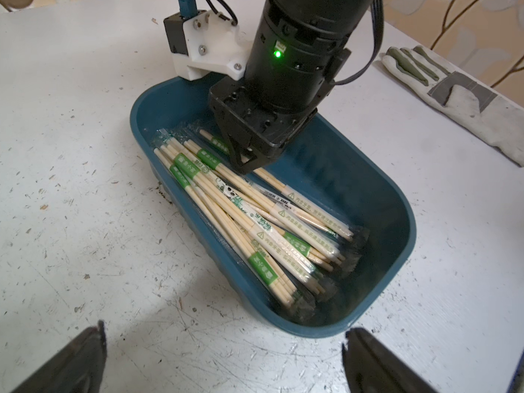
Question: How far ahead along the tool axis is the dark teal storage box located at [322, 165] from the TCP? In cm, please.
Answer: 19.7 centimetres

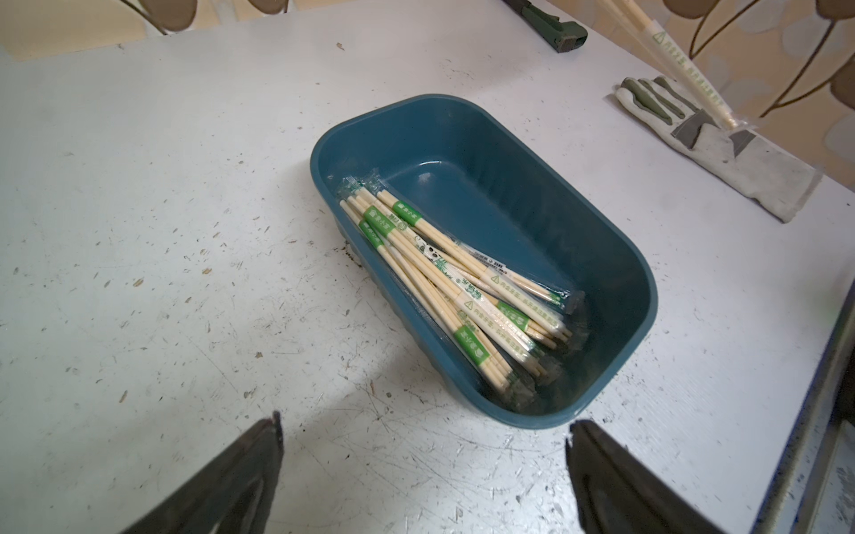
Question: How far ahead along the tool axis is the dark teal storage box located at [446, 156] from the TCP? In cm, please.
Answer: 28.0 centimetres

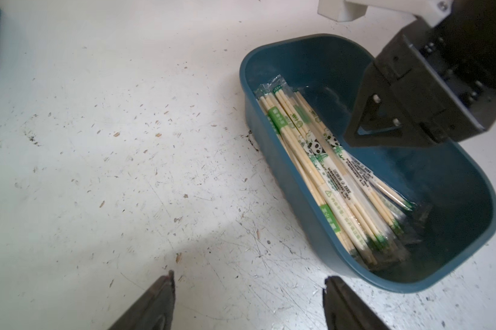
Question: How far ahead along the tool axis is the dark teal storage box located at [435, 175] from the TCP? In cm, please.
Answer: 12.6 centimetres

